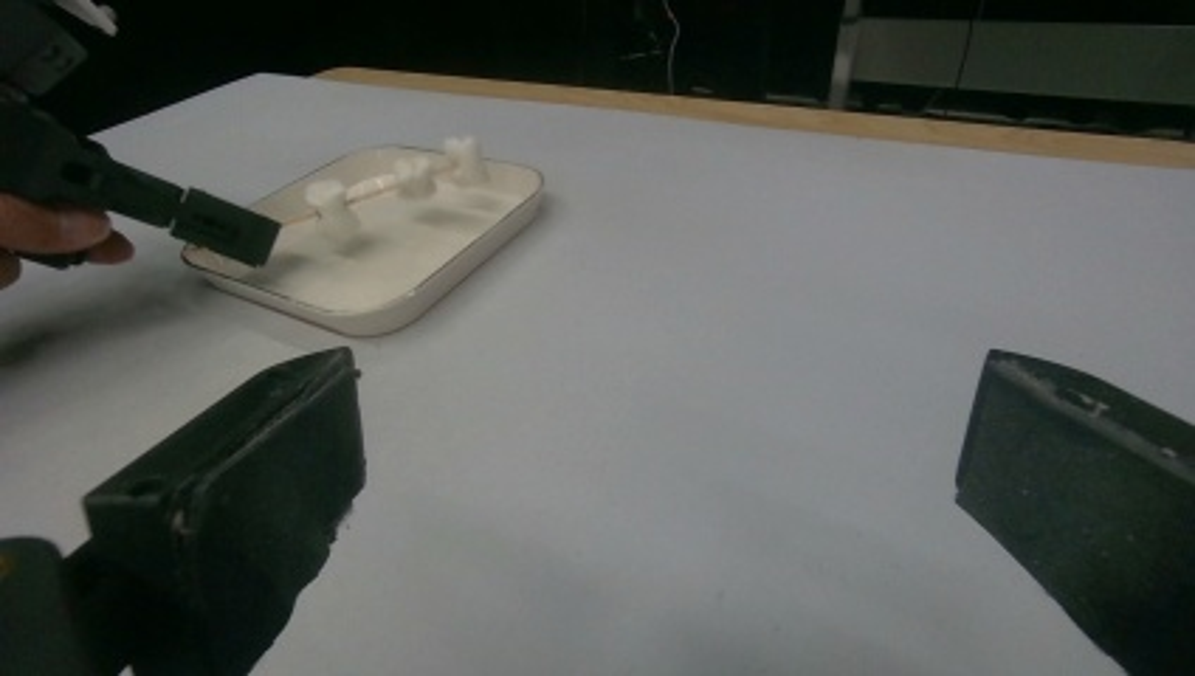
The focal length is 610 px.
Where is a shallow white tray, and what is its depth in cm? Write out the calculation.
Position in the image: (359, 285)
Opposite edges: (257, 302), (514, 167)
Size in the image = √((514 − 257)² + (302 − 167)²) = 290 px
Physical size ≈ 15.6 cm
Depth = focal length × physical size / size in the image = 610 × 15.6 / 290 = 32.8 cm
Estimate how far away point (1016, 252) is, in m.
0.279
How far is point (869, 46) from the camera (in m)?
1.499
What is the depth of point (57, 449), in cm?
23.1
